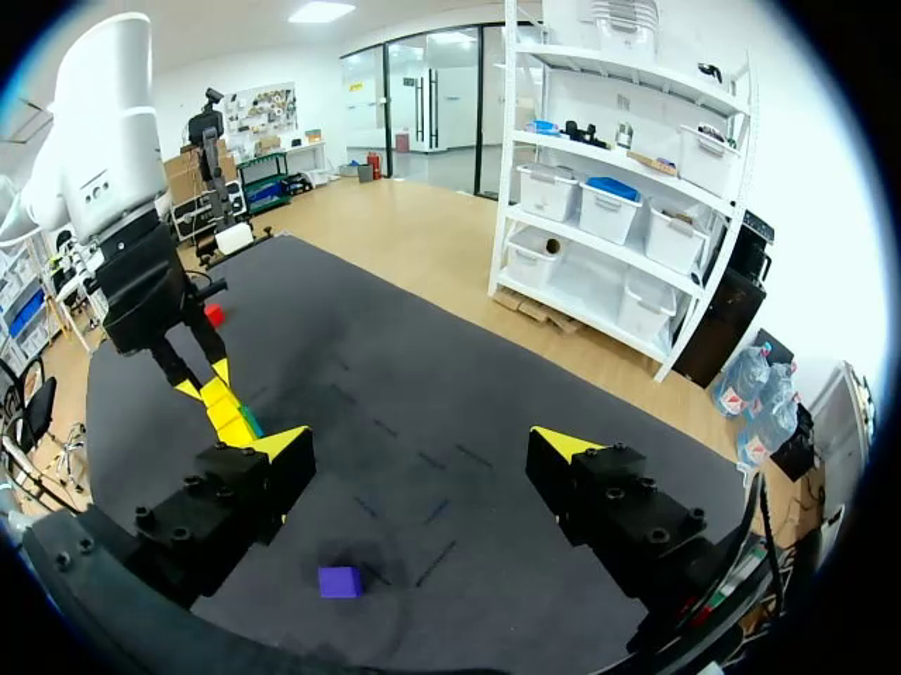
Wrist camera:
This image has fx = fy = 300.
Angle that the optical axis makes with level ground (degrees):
43
